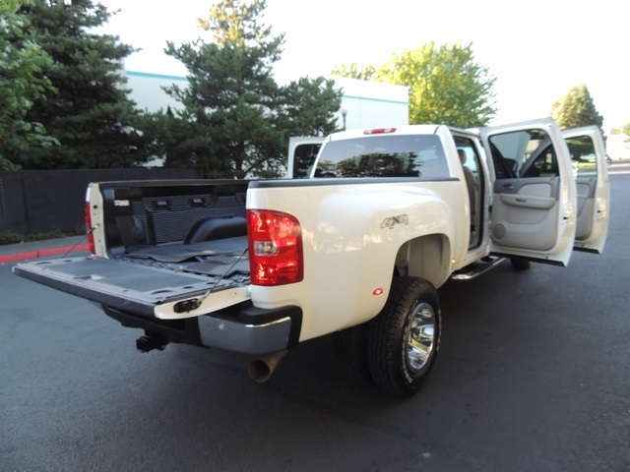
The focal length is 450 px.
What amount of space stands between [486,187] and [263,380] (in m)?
3.48

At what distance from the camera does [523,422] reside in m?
2.85

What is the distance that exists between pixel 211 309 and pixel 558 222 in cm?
377

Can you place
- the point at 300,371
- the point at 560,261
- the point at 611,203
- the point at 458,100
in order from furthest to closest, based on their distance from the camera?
the point at 458,100 > the point at 611,203 > the point at 560,261 > the point at 300,371

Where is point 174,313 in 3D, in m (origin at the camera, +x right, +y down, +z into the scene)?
(-0.67, 0.37, 2.15)

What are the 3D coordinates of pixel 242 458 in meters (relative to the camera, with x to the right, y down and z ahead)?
(-0.41, 1.27, 2.57)

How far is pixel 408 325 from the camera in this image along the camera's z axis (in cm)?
305

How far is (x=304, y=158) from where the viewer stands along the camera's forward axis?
6.62m

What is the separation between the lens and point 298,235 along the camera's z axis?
7.84 feet

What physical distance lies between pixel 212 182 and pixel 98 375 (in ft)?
6.68

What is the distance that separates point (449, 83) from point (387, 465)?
37763mm

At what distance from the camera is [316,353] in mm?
4027

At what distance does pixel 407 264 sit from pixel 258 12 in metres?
29.1

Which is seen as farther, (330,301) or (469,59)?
(469,59)

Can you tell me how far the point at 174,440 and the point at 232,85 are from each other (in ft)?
44.8

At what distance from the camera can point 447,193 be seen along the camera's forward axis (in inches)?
150

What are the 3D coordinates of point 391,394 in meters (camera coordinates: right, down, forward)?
(0.53, 1.10, 3.11)

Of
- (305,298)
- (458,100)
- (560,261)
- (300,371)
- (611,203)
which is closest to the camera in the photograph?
(305,298)

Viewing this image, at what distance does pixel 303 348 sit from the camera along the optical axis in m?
4.15

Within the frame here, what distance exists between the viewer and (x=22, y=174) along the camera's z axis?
37.8 feet

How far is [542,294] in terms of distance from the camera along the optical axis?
221 inches

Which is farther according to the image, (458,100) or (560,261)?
(458,100)

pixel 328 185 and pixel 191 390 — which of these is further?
pixel 191 390
